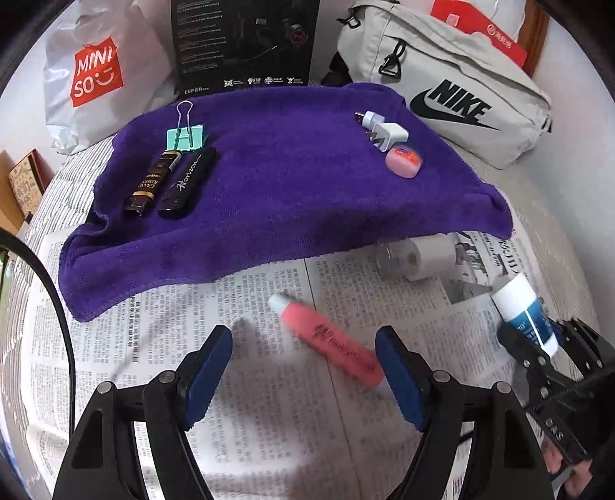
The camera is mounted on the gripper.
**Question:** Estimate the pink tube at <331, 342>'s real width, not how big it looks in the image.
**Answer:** Somewhere near 1.8 cm.

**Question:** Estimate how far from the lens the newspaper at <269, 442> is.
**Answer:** Roughly 9.5 cm from the viewpoint.

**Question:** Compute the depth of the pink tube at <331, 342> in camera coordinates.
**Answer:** Approximately 11.6 cm.

